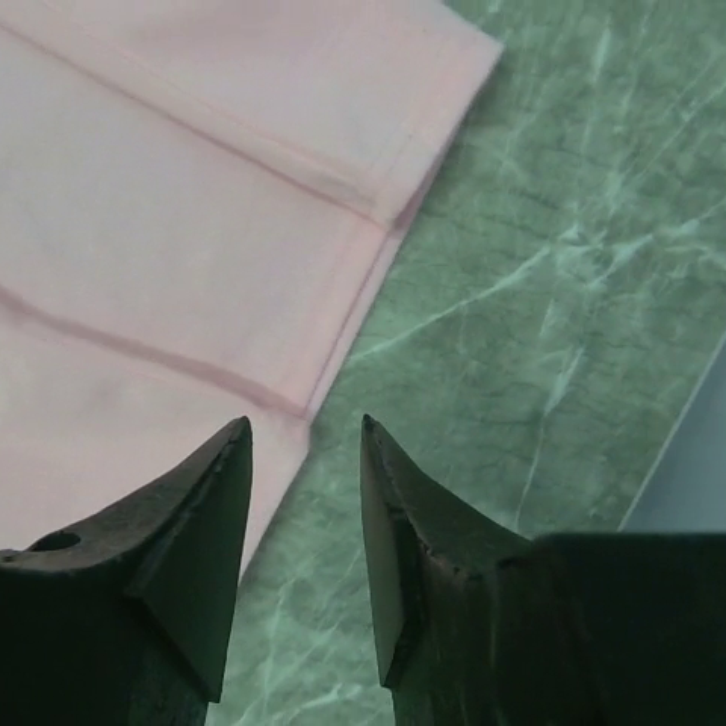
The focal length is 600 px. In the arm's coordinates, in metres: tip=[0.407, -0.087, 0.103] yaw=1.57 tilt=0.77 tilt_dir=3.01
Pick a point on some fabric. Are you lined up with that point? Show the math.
Fabric: pixel (120, 220)
Spot straight below the gripper: (286, 379)
Gap right in the picture ≈ -0.062 m
Gap up in the picture ≈ 0.062 m
Picture right, in the arm's axes = (cos(yaw), sin(yaw)) = (cos(1.57), sin(1.57)) = (0.001, 1.000)
Picture up, in the arm's axes = (-sin(yaw), cos(yaw)) = (-1.000, 0.001)
Move = gap right * picture right + gap up * picture up = -0.062 * (0.001, 1.000) + 0.062 * (-1.000, 0.001) = (-0.062, -0.062) m
Target = tip + move = (0.407, -0.087) + (-0.062, -0.062) = (0.345, -0.149) m
Length of the move = sqrt((-0.062)^2 + (-0.062)^2) = 0.088 m
Lined up (within 0.02 m)? 0.088 >= 0.02, so no
